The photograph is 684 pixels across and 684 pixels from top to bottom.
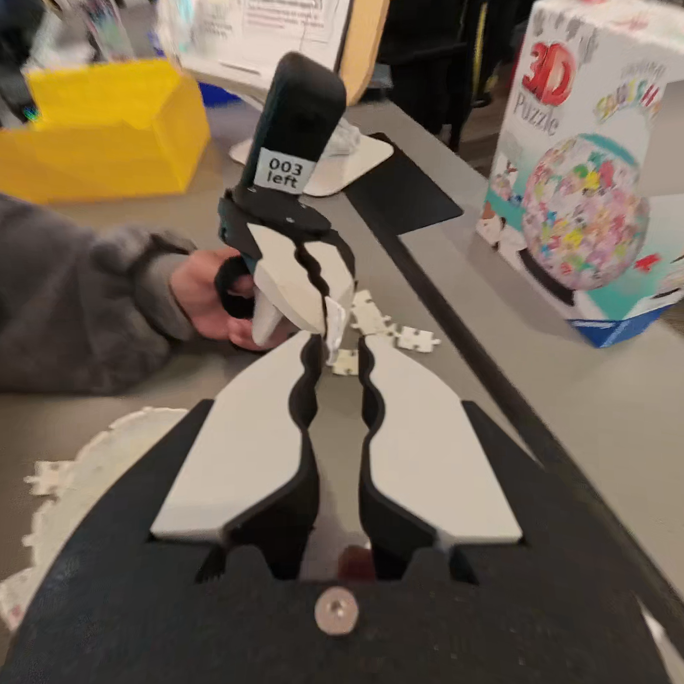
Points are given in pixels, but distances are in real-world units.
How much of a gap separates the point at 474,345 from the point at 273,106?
0.241m

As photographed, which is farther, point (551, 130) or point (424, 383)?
point (551, 130)

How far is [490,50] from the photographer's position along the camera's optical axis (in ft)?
3.996

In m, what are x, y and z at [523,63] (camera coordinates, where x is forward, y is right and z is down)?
(0.301, 0.146, -0.221)

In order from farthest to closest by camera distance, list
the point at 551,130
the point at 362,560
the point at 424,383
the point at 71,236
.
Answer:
1. the point at 71,236
2. the point at 551,130
3. the point at 362,560
4. the point at 424,383

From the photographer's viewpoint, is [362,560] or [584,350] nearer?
[362,560]

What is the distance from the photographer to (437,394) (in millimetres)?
95

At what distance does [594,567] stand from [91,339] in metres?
0.366

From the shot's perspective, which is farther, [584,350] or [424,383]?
[584,350]

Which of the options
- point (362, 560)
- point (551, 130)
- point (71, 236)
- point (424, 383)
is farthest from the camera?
point (71, 236)

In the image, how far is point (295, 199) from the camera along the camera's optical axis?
11.15 inches

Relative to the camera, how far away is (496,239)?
0.396 meters

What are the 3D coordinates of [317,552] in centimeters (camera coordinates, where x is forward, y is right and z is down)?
(23.0, -1.6, 14.5)

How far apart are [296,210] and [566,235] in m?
0.229

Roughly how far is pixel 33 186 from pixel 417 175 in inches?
21.51

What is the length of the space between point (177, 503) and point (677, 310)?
1545mm

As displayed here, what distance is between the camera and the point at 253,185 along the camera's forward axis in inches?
10.57

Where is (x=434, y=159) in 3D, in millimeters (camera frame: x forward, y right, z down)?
(536, 136, -262)

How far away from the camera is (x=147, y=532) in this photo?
6.0cm

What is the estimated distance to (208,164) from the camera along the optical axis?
22.94 inches

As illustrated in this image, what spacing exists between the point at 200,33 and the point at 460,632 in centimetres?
59.8

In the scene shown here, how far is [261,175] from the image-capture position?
26.5 cm

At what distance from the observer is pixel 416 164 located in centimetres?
53.0
